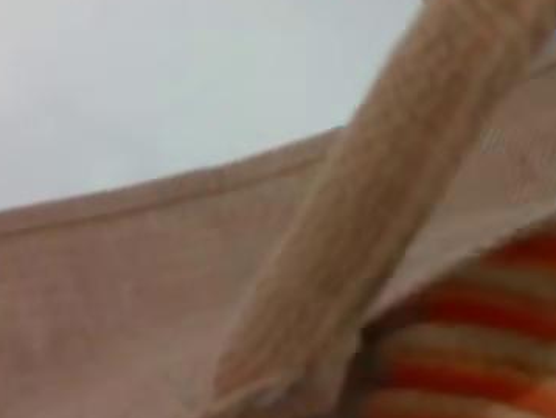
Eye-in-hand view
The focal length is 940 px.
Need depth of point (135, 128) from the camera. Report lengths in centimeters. Approx. 39.9 cm
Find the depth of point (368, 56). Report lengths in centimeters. Approx. 42.7 cm
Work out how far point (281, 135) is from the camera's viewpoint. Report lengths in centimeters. Approx. 39.5 cm
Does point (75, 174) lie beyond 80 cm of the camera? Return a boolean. False
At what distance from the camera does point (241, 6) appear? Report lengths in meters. Approx. 0.451 m
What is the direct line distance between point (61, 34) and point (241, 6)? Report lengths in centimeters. Approx. 8.6 cm
